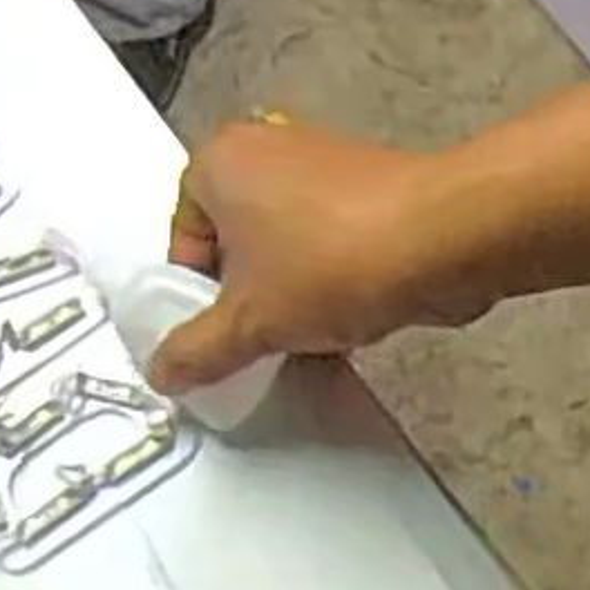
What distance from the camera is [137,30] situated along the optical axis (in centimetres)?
136.0

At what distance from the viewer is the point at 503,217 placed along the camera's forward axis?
399 mm

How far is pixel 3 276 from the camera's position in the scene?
0.54 m

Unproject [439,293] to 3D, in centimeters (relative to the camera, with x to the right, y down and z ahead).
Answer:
(4.2, 0.0, 42.5)

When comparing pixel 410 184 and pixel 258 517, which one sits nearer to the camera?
pixel 410 184

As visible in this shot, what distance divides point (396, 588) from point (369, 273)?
141 mm

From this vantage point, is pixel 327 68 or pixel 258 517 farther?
pixel 327 68

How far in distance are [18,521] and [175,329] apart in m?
0.09

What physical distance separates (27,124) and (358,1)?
896 mm

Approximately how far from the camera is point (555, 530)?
4.175ft

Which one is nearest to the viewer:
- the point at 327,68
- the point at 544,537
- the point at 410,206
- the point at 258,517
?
the point at 410,206

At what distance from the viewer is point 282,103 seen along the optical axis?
138.6 centimetres

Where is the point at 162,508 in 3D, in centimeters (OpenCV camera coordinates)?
(-4.7, 7.6, 50.8)

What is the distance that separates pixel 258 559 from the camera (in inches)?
19.88

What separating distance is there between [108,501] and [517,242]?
0.619ft

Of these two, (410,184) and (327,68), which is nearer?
(410,184)

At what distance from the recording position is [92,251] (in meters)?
0.54

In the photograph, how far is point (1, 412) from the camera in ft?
1.71

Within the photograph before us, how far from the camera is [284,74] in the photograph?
138.8 cm

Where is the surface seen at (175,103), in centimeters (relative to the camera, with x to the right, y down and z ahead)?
(-11.2, -17.8, 135.5)

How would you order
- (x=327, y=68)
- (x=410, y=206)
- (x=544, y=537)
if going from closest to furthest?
1. (x=410, y=206)
2. (x=544, y=537)
3. (x=327, y=68)

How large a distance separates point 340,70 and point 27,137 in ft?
2.83

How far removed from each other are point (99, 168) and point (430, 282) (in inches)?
7.08
